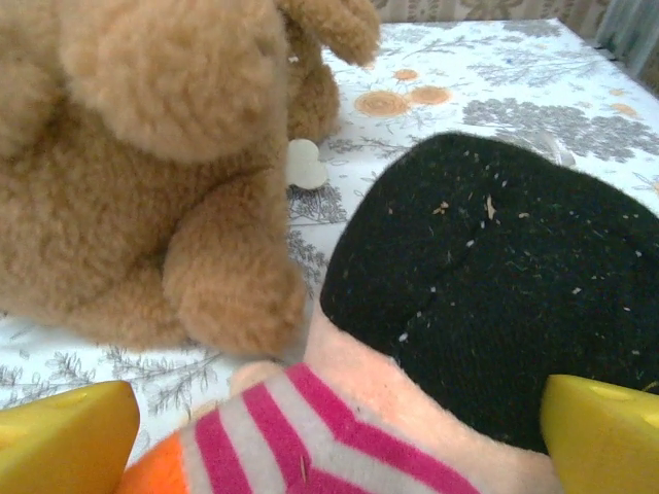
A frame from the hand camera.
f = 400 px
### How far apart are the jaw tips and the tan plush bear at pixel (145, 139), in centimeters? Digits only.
7.6

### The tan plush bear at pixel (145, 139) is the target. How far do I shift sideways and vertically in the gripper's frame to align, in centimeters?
4.5 to the left and 5.5 up

